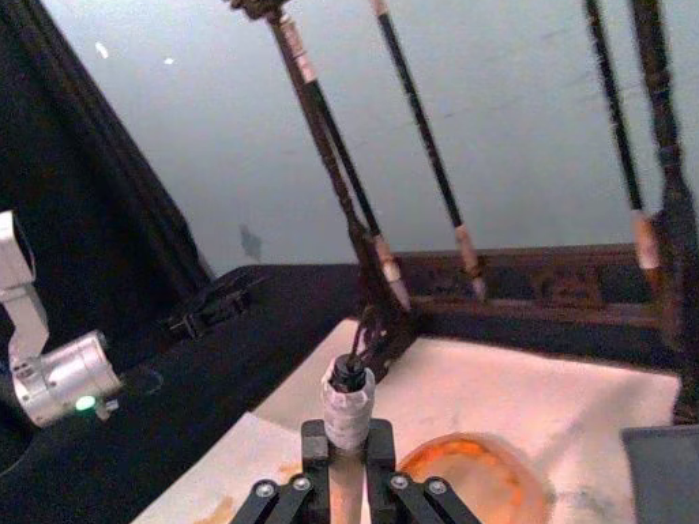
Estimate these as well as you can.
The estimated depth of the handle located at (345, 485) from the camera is 15 centimetres.
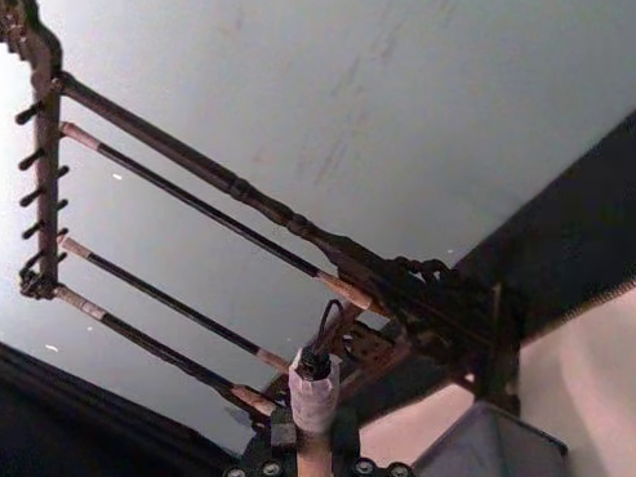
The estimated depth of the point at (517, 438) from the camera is 23 centimetres.
